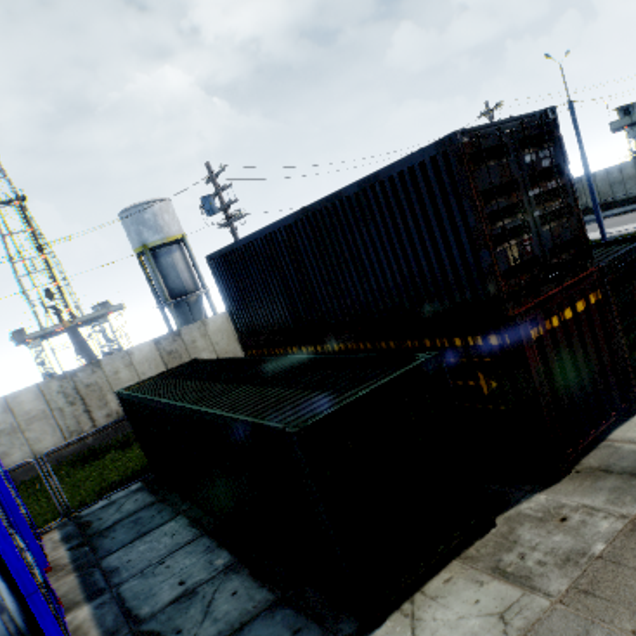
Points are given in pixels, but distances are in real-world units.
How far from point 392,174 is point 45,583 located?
10.0m

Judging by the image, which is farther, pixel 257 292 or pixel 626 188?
pixel 626 188

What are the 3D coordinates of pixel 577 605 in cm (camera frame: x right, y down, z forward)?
(315, 349, 618)

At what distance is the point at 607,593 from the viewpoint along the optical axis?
6.17 m

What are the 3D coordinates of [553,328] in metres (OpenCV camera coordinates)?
(4.05, 0.19, 9.05)

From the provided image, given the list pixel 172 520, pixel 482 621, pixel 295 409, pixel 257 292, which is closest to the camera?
pixel 482 621

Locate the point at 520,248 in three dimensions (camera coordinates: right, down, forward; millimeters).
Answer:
(3437, -1146, 9047)

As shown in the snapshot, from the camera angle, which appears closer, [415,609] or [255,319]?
[415,609]

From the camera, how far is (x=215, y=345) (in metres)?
28.1

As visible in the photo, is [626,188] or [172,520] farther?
[626,188]

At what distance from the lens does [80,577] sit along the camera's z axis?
1264cm

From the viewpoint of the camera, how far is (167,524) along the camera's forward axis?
543 inches

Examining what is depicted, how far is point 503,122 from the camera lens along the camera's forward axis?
910 centimetres

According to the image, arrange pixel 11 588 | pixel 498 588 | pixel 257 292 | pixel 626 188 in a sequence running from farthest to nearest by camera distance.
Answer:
1. pixel 626 188
2. pixel 257 292
3. pixel 11 588
4. pixel 498 588

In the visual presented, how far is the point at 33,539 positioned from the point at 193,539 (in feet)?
13.4

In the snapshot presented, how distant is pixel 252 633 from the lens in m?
8.23

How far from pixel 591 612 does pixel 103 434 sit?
23142 mm

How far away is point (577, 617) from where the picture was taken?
6008 millimetres

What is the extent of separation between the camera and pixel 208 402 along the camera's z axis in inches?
443

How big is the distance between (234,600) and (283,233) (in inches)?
334

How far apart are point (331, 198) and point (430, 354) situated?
5.05 metres

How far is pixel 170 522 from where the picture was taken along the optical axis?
13807 millimetres

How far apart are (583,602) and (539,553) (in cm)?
115
